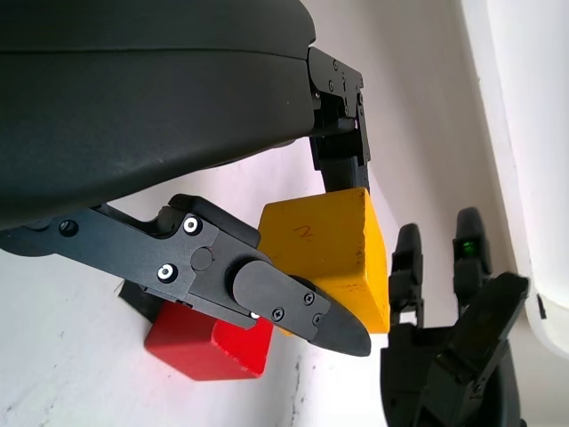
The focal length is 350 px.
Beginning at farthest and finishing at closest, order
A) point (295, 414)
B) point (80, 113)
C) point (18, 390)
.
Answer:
point (295, 414)
point (18, 390)
point (80, 113)

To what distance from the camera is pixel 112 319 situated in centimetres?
15.8

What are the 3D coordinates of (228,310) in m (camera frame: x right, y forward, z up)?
(-0.014, 0.090, -0.026)

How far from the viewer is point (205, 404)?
19.6 centimetres

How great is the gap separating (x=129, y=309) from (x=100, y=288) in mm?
18

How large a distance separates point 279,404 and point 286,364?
29 millimetres

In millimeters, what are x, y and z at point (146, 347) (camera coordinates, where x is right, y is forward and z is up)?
(-67, 169, -67)

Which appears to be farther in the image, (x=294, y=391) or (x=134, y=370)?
(x=294, y=391)

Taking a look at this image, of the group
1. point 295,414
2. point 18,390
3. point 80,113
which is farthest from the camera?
point 295,414

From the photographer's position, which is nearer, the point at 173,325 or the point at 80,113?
the point at 80,113

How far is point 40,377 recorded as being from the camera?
13.0 centimetres

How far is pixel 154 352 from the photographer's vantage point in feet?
0.556

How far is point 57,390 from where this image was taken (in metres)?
0.134

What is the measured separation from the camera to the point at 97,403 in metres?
0.146

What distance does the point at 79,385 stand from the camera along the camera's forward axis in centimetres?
14.1

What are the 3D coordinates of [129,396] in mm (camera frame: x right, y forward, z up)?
(-71, 158, -85)

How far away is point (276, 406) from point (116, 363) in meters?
0.140

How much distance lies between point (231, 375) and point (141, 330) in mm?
50

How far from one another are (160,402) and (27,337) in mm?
73

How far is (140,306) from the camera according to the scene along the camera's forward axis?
17.1 centimetres

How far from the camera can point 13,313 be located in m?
0.127

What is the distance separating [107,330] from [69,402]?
0.029 metres
